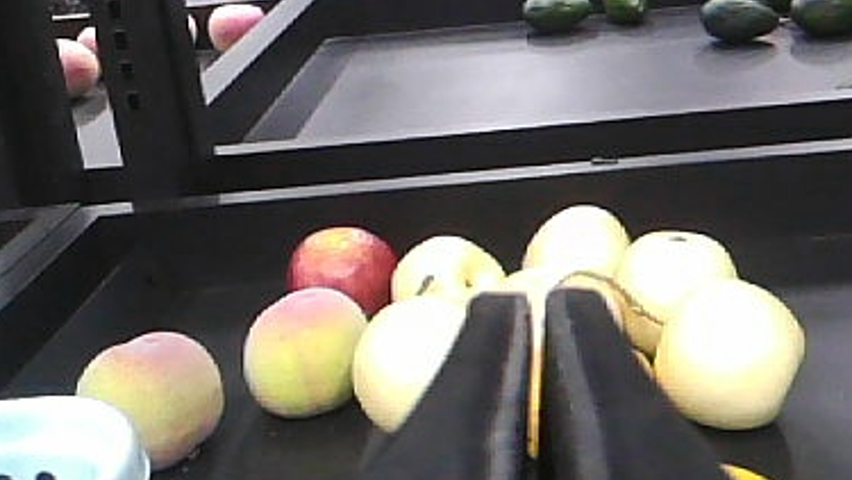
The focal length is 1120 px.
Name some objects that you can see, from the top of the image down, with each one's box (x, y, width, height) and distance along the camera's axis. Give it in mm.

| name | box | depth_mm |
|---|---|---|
| red apple | [207, 2, 57, 50] | 1579 |
| pale yellow apple | [523, 205, 106, 70] | 735 |
| red apple | [286, 225, 112, 91] | 756 |
| pale yellow apple | [613, 230, 125, 125] | 686 |
| pale yellow apple | [391, 234, 113, 69] | 717 |
| pale yellow apple | [654, 280, 150, 150] | 596 |
| pale yellow apple | [352, 293, 116, 139] | 616 |

